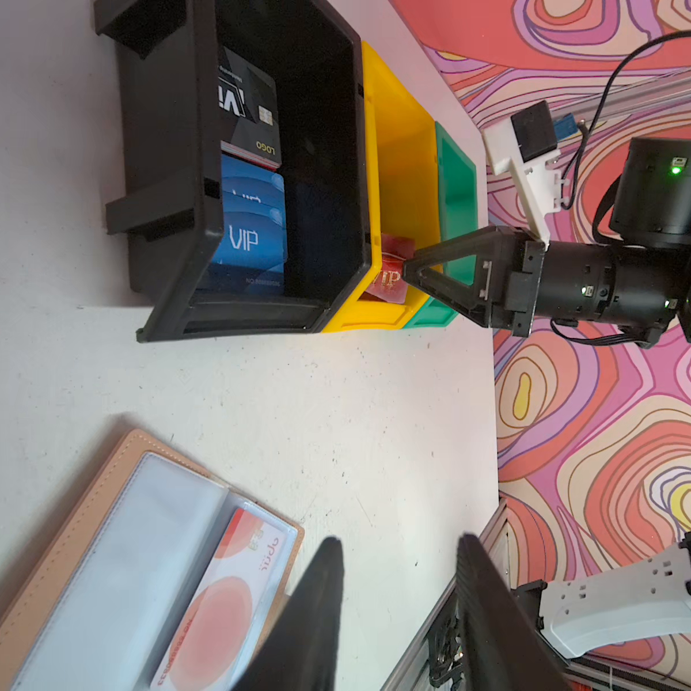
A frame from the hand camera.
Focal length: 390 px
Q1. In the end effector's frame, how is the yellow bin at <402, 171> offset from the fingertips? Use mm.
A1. 8 millimeters right, 57 millimeters up, 333 millimeters forward

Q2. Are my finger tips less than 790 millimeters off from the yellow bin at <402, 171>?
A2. yes

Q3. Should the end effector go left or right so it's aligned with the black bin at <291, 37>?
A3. left

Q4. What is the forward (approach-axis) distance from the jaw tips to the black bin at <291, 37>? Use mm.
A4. about 226 millimeters

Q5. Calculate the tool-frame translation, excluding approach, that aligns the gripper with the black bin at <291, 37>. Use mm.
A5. 63 millimeters left, 137 millimeters up

